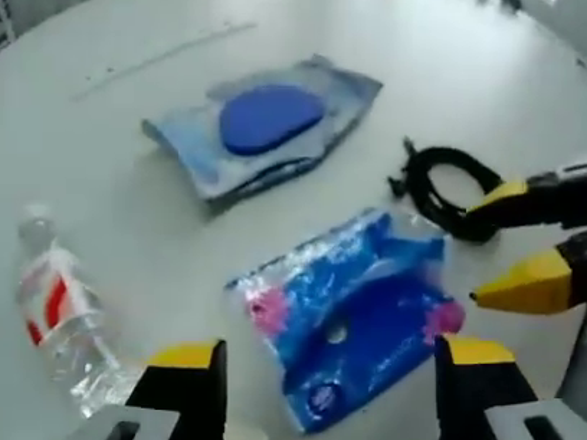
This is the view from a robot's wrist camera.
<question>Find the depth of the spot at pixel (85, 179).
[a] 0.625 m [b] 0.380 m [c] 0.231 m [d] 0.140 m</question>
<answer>c</answer>
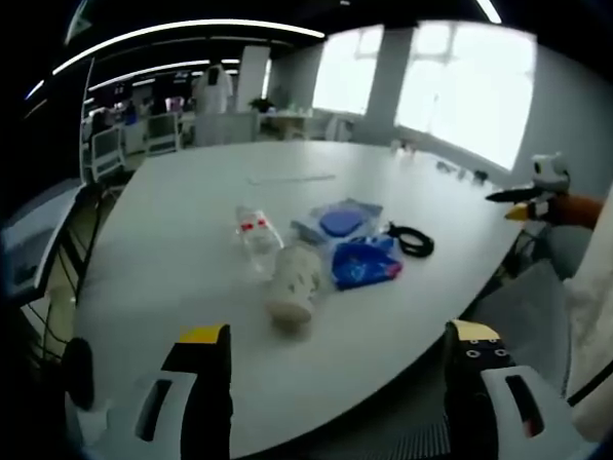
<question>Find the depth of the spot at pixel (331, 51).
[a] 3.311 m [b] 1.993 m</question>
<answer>a</answer>
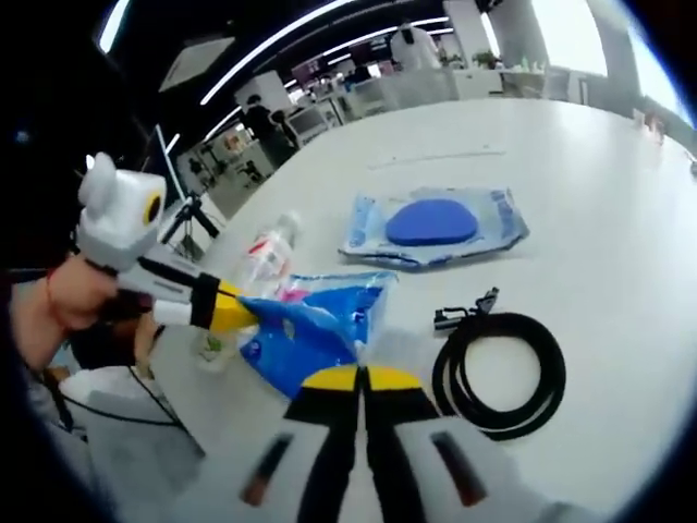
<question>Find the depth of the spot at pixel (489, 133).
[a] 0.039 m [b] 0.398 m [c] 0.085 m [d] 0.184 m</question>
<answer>b</answer>
